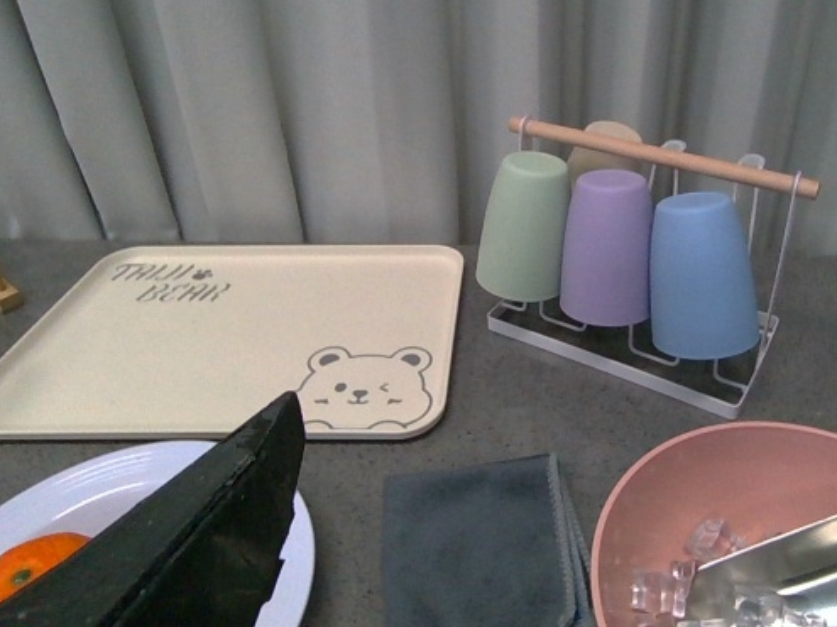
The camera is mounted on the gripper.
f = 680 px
[request] Which of the two, the orange at (36, 555) or the pink bowl at (770, 477), is farther from the gripper's fingertips right now?
[reply] orange
[request] On the image's horizontal axis, does the grey cloth at (484, 553) fall left or right of the orange at (36, 555)?
[reply] right
[request] In which vertical direction within the image would the gripper move away from the grey cloth at (484, 553)?
[reply] up
